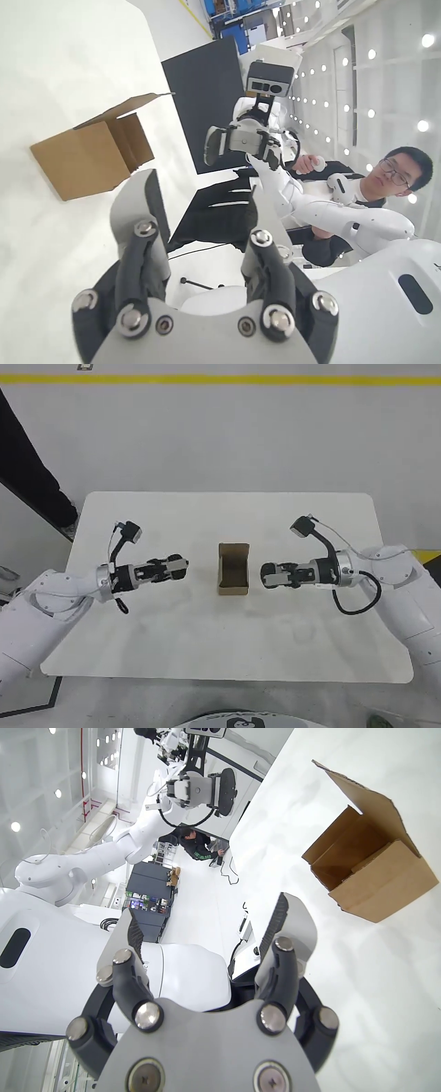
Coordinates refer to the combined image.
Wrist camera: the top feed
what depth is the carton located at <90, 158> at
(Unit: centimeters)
That's 21.7 centimeters.

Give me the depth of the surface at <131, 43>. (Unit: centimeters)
It's roughly 47.9 centimeters from the lens.

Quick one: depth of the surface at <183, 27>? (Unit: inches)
Depth: 126.7 inches.

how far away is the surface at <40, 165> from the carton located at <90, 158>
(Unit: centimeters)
Around 7.9 centimeters, point to point.

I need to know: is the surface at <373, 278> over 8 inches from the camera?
Yes.

